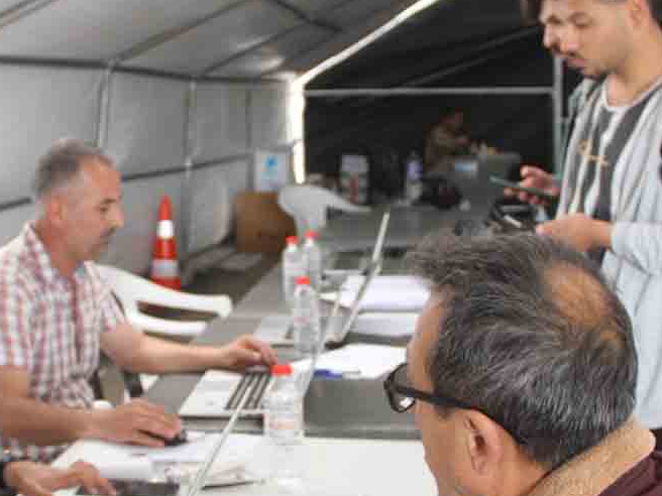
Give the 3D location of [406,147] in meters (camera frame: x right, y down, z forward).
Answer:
(0.82, -1.10, 12.45)

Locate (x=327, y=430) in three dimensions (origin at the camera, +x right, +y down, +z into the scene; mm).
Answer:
(-8, 391, 2415)

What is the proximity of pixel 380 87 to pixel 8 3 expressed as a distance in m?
8.28

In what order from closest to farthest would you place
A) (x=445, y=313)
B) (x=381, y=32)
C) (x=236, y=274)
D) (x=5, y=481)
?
(x=445, y=313) < (x=5, y=481) < (x=236, y=274) < (x=381, y=32)

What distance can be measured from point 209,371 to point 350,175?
5.92 m

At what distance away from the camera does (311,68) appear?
38.2 ft

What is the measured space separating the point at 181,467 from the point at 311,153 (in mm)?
10439

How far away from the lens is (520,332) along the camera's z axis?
3.76 ft

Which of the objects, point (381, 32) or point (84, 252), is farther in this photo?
point (381, 32)

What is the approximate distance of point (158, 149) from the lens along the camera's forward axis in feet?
24.0

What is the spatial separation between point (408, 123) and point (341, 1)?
4216 mm

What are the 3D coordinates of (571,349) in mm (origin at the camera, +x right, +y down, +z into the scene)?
(241, 102, 1153)

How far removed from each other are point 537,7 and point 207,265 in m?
5.76

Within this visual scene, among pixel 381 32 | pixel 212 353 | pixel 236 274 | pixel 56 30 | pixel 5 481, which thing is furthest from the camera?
pixel 381 32

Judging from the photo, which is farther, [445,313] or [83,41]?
[83,41]

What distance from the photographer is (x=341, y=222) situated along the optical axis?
22.8ft

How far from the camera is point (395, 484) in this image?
2.09 meters

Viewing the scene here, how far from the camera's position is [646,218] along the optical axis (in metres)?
2.36

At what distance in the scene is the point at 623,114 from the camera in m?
2.43

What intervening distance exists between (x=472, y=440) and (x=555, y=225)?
1333mm

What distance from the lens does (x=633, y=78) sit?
2426 mm

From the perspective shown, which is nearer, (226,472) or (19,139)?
(226,472)

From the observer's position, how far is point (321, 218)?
7867mm
